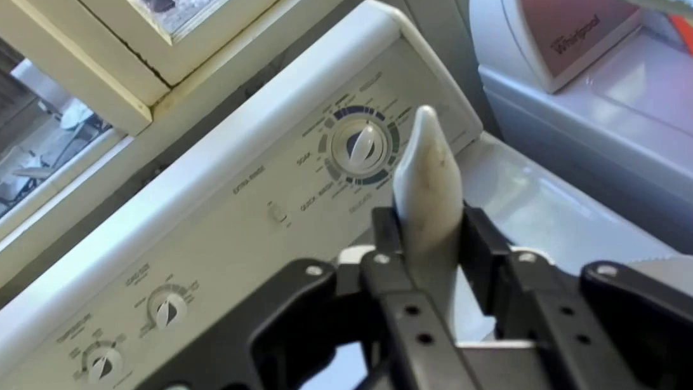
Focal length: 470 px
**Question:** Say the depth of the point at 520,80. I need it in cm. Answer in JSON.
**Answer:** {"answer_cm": 60.1}

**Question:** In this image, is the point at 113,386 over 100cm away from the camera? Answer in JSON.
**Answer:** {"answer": false}

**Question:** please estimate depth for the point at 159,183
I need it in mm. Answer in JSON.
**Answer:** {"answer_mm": 533}

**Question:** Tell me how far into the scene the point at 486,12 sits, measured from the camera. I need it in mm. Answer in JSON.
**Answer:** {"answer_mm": 579}

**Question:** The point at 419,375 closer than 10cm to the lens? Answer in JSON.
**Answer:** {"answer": true}

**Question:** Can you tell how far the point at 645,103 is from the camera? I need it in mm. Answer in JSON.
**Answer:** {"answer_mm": 496}

